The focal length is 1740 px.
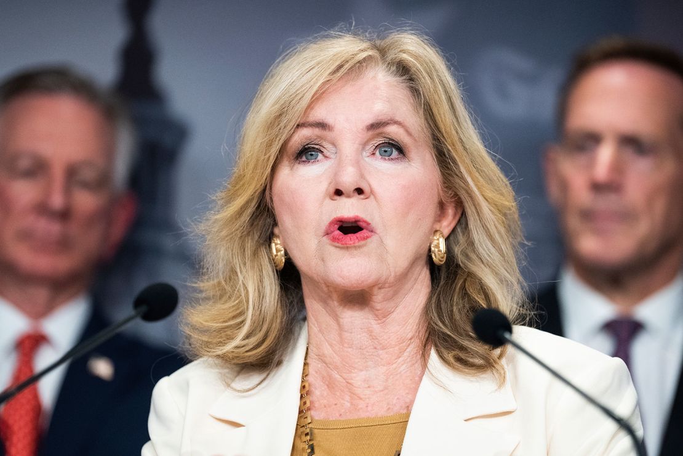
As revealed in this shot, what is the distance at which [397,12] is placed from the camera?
28.2 ft

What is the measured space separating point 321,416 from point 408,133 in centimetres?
88

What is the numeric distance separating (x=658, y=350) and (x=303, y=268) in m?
2.84

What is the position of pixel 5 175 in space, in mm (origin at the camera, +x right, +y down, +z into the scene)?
(-1567, -243, 8141)

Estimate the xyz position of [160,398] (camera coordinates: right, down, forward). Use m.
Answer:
(-0.57, 0.54, 5.50)

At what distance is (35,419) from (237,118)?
1.81 meters

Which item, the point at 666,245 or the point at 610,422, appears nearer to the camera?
the point at 610,422

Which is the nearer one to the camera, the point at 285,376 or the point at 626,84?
the point at 285,376

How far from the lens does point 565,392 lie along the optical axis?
4687 mm

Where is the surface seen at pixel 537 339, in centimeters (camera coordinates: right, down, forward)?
(56, 32, 497)

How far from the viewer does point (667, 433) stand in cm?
730

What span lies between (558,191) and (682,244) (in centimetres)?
66

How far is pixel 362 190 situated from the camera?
4.93m

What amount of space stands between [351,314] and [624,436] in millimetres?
1051

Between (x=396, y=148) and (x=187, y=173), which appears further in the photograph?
(x=187, y=173)

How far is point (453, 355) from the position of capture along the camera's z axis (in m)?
5.09

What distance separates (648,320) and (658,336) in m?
0.11

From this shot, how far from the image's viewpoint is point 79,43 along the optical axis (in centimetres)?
869

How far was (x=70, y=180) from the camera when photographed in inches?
324

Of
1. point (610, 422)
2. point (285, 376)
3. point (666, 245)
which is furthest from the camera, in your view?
point (666, 245)

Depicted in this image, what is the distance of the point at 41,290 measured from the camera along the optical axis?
8.12 metres

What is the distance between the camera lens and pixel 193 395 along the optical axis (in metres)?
5.39

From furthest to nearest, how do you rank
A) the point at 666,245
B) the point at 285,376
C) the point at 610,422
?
the point at 666,245 → the point at 285,376 → the point at 610,422
